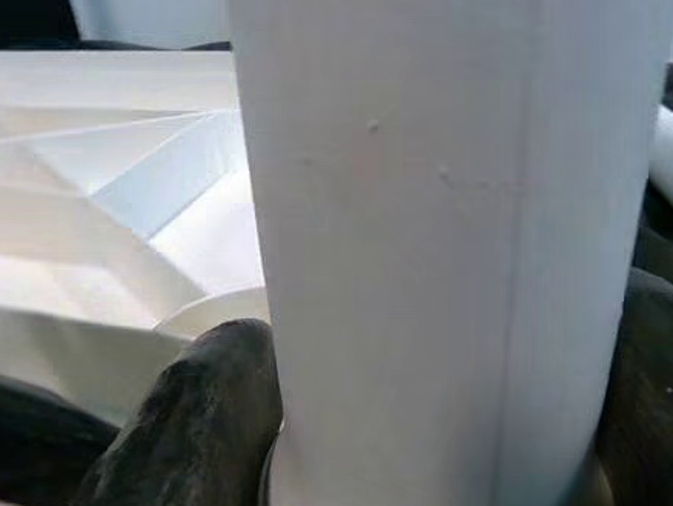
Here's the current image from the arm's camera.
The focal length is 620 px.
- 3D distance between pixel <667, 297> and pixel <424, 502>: 4 cm
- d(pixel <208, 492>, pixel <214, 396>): 1 cm
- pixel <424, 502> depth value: 6 cm
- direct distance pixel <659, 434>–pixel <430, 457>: 2 cm
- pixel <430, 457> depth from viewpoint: 6 cm
